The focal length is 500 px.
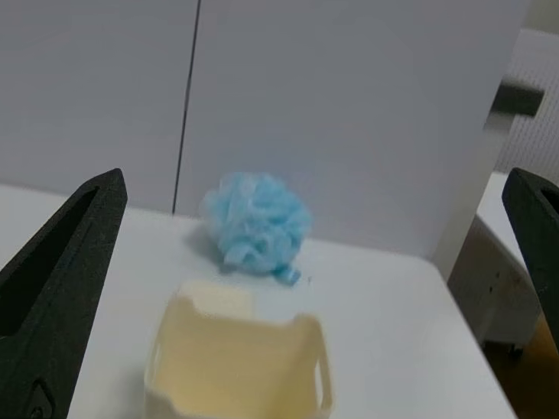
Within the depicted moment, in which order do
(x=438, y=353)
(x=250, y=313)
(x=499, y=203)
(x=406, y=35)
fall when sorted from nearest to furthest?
(x=250, y=313)
(x=438, y=353)
(x=406, y=35)
(x=499, y=203)

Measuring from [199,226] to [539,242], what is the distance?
0.645 m

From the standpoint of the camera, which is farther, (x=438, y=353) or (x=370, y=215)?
(x=370, y=215)

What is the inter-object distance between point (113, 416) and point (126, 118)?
0.408 metres

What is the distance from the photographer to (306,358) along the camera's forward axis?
1.256 ft

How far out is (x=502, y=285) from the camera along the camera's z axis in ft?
3.517

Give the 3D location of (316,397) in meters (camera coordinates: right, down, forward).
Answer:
(0.025, 0.132, 0.348)

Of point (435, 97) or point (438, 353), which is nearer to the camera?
point (438, 353)

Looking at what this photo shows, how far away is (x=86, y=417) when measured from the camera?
0.405 metres

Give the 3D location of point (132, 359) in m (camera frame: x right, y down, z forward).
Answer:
(-0.140, 0.143, 0.470)

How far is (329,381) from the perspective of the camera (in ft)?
1.049

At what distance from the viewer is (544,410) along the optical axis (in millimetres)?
1568

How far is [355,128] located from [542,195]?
590 millimetres

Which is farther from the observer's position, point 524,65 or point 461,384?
point 524,65

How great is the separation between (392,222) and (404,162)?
0.096 metres

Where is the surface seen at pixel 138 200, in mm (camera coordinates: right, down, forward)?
(-211, -13, 735)

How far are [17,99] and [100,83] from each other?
0.391ft

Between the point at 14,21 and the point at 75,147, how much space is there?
17.7 cm

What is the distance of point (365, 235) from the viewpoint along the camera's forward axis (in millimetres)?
758

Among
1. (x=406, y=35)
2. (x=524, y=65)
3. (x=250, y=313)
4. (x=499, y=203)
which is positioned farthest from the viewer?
(x=524, y=65)

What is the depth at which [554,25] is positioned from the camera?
2.674m

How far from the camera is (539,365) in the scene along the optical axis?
69.04 inches

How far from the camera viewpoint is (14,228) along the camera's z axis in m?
0.626
